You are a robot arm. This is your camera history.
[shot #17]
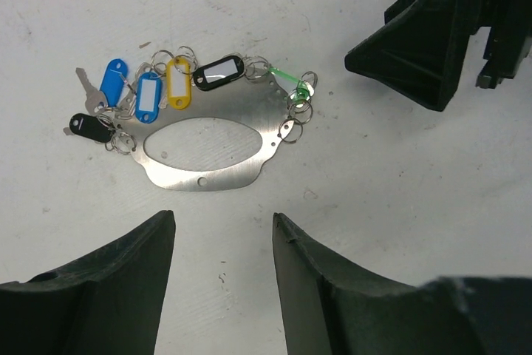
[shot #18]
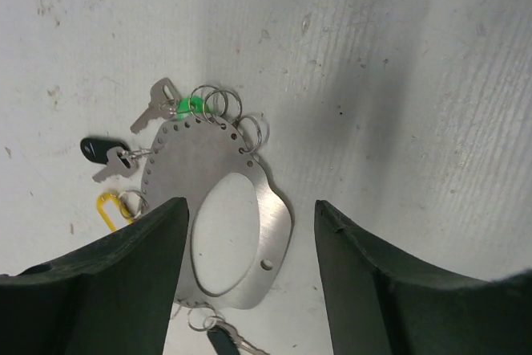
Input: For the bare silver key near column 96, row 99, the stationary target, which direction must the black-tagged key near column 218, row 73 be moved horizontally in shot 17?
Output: left
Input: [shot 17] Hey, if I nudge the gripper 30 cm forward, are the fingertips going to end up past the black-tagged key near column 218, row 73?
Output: yes
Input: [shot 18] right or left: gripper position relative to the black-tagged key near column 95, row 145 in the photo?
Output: right
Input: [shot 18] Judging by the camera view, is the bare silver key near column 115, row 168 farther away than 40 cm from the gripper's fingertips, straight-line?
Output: no
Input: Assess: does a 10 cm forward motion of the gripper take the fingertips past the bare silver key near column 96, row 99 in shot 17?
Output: no
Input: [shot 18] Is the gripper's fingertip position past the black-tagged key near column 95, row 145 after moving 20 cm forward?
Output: yes
